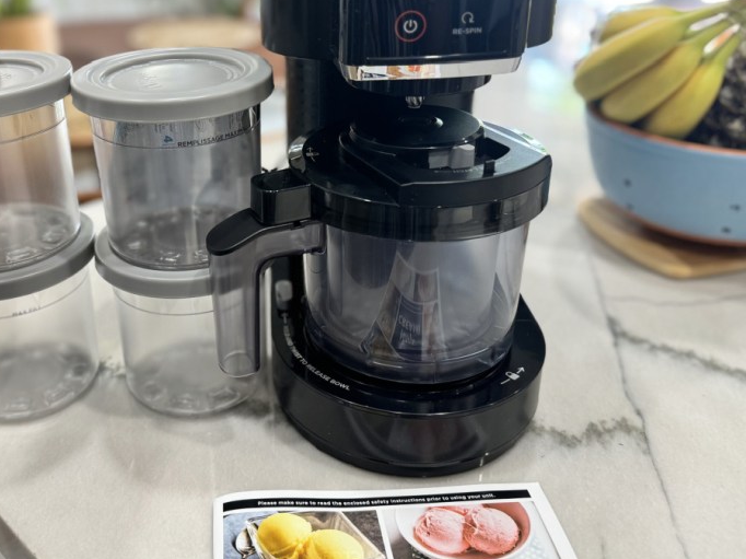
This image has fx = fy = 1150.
<question>What's the distance to the clear pint container seen at (173, 144) from the camera position? Use a full sentence.</question>
<answer>The camera sees the clear pint container seen at (173, 144) at a depth of 57.3 centimeters.</answer>
<question>What's the minimum gripper opening that fits around the clear pint container seen at (173, 144)? Use a full sentence.</question>
<answer>For the clear pint container seen at (173, 144), the width is 11.6 centimeters.</answer>
